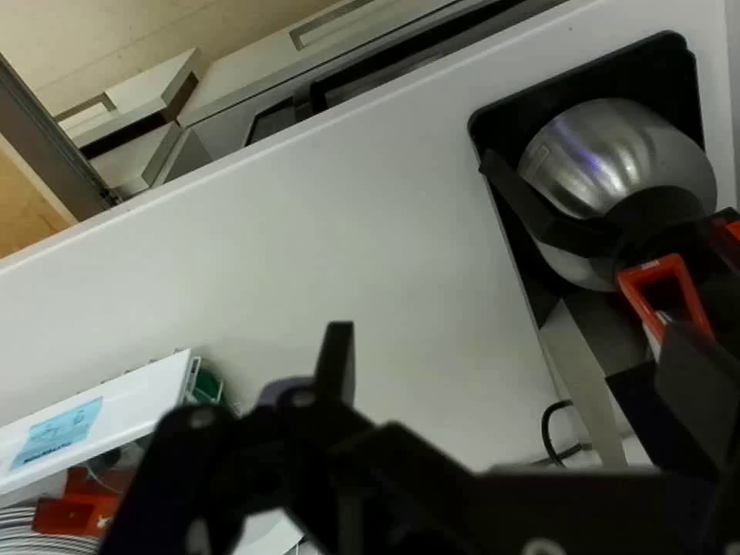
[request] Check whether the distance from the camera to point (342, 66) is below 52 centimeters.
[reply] No
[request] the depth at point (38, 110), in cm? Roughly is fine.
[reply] 69 centimeters
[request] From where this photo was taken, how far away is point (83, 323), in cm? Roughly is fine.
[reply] 66 centimeters
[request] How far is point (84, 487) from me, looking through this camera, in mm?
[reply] 690 millimeters
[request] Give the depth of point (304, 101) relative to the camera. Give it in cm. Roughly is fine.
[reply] 79 centimeters
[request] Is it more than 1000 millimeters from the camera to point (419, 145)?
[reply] No
